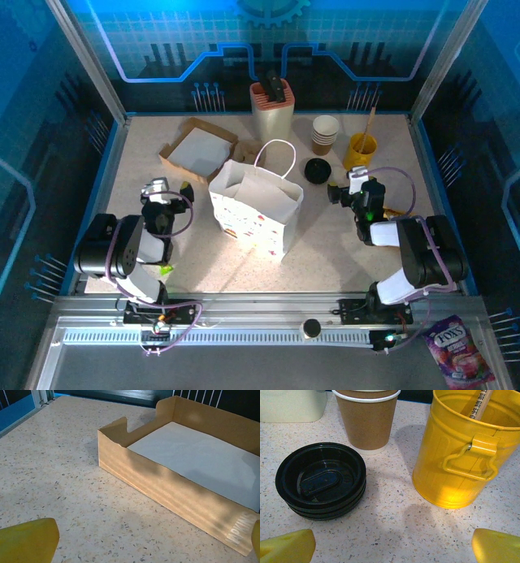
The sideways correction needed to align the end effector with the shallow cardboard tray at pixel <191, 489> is 4 cm right.
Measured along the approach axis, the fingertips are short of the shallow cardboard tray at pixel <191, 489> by 9 cm.
